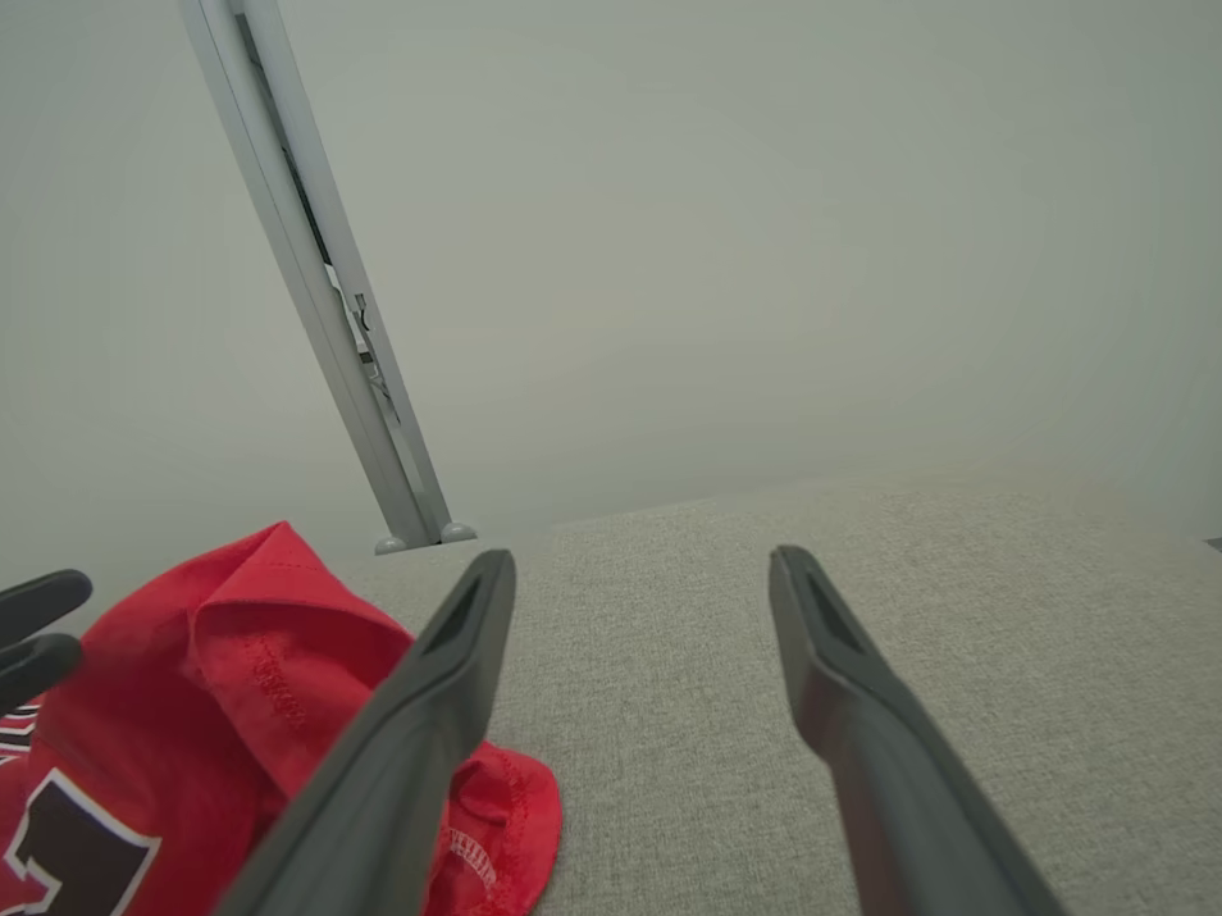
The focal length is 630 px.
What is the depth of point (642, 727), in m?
0.242
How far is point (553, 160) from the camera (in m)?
0.566
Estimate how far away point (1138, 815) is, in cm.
18.5
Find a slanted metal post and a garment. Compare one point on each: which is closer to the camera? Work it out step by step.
Slanted metal post: pixel (325, 319), depth ≈ 62.2 cm
Garment: pixel (238, 666), depth ≈ 16.3 cm
Comparison: 16.3 < 62.2
Closer: garment
